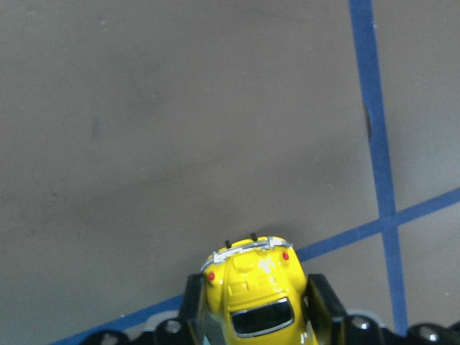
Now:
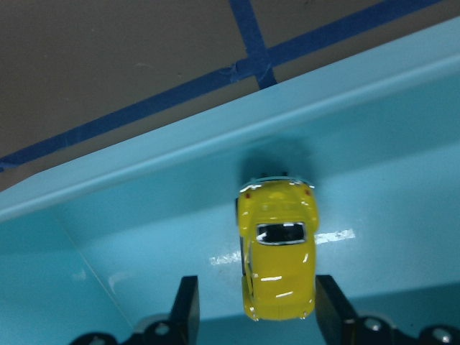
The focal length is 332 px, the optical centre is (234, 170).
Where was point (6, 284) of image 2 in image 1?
out of view
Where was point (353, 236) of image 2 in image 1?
out of view
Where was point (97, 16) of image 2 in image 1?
out of view
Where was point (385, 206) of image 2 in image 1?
out of view
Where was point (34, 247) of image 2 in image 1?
out of view
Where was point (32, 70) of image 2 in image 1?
out of view
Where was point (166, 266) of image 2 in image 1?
out of view
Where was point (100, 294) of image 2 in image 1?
out of view
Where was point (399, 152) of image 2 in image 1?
out of view
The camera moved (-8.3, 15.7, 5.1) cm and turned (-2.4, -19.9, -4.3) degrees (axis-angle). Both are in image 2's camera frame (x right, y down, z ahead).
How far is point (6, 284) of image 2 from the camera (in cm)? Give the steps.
Match in image 1: out of view, so can't triangulate
Estimated depth ≈ 20.9 cm
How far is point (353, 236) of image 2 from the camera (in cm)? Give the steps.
Match in image 1: out of view, so can't triangulate
Estimated depth ≈ 21.5 cm
